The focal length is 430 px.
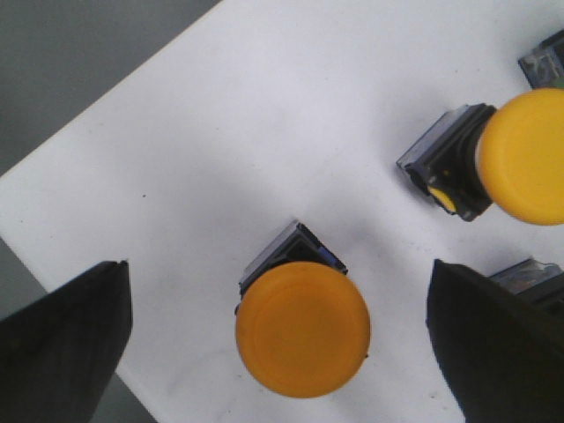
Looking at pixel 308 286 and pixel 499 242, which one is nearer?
pixel 308 286

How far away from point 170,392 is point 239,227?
8.1 centimetres

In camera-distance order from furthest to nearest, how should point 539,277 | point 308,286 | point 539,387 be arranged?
point 539,277, point 308,286, point 539,387

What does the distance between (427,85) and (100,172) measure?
0.150 meters

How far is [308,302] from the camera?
0.397 feet

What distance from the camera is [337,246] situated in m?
0.197

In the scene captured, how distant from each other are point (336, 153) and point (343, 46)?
0.048 metres

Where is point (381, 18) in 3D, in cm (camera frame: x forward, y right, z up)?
(19.3, 4.4, 7.7)

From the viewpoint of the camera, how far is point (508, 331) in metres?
0.075

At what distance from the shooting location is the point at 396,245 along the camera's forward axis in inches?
7.79

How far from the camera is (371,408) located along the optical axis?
7.91 inches

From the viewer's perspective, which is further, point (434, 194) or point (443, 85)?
point (443, 85)

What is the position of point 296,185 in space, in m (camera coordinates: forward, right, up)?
(0.195, 0.006, 0.003)

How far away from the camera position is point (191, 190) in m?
0.193

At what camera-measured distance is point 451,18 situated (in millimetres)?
194

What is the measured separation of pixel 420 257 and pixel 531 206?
0.270 feet

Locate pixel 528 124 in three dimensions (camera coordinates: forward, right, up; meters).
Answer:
(0.120, 0.068, 0.019)

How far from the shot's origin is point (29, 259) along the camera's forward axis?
192 millimetres

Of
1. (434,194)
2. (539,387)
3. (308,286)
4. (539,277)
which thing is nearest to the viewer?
(539,387)

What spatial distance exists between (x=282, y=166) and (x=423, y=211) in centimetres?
6.8

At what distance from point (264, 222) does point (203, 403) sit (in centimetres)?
8.7

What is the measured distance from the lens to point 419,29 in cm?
19.4
